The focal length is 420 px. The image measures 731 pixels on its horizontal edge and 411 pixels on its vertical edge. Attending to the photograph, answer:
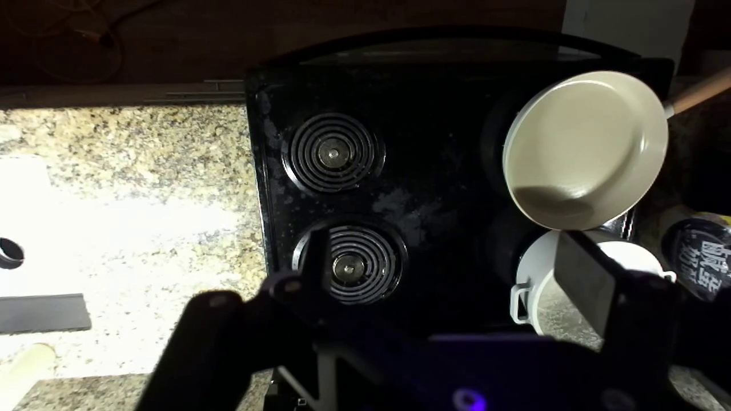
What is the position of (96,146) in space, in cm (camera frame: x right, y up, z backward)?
(-50.4, 11.1, -77.8)

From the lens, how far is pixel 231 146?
31.48 inches

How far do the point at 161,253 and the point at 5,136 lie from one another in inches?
13.28

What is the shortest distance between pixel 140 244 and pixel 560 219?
33.00 inches

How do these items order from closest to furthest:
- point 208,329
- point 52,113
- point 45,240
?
1. point 208,329
2. point 52,113
3. point 45,240

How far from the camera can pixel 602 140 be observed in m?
0.794

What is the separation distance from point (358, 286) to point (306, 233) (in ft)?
0.524

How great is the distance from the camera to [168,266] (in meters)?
0.878

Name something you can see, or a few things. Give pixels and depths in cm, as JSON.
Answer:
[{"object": "black stove", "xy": [445, 170], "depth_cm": 80.4}, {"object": "cream pan", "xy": [588, 148], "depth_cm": 79.8}]

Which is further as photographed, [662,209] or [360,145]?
[662,209]

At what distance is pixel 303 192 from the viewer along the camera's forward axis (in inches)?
31.03

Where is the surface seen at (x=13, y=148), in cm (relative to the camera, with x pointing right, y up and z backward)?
(-64.9, 10.7, -76.7)

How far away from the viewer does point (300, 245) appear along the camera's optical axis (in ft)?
2.711

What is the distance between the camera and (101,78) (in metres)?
1.533

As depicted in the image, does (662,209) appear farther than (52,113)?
Yes

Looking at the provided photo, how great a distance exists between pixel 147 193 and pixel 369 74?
1.600 feet

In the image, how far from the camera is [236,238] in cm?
86.7

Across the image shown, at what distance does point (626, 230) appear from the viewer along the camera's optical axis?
34.27 inches
